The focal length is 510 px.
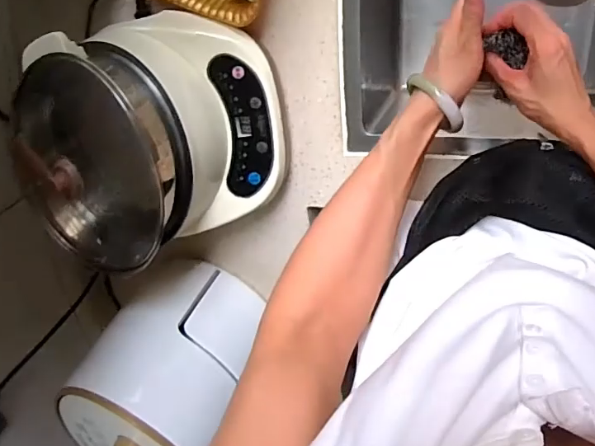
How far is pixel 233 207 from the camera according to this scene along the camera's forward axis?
0.604 meters

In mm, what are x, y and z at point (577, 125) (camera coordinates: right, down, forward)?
(236, -81, 379)

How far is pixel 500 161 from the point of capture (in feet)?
1.354

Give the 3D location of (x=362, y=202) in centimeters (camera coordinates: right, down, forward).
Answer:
(5.4, -1.7, 41.4)

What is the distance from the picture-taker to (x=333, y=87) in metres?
0.552

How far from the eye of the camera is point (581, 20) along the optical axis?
0.409m

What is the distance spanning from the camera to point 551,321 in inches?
11.19

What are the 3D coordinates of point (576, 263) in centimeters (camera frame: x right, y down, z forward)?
(22.5, 3.9, 37.2)

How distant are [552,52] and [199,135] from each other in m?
0.358

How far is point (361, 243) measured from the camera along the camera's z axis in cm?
41.1

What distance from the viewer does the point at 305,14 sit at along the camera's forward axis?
0.521 meters

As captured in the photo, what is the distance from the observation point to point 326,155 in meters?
0.591

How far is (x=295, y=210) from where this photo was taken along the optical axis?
25.32 inches
